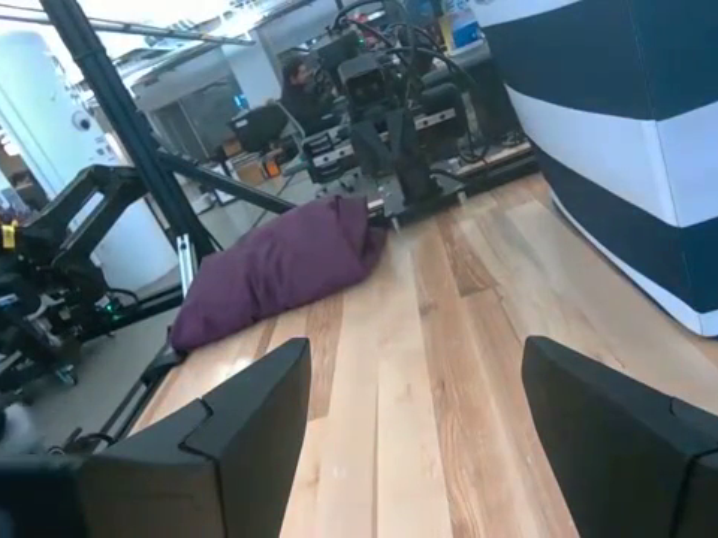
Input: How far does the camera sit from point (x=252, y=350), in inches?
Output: 22.2 in.
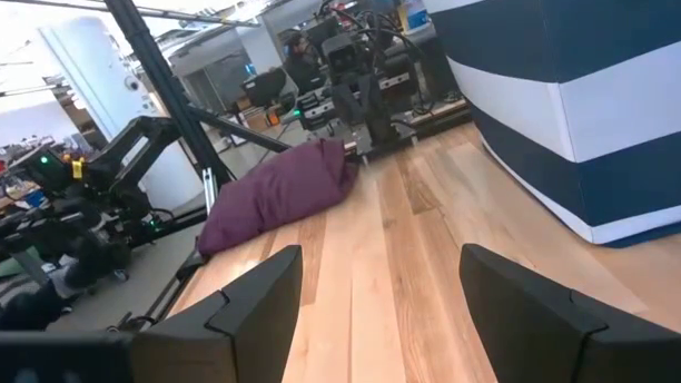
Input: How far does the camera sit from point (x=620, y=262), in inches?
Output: 10.9 in.
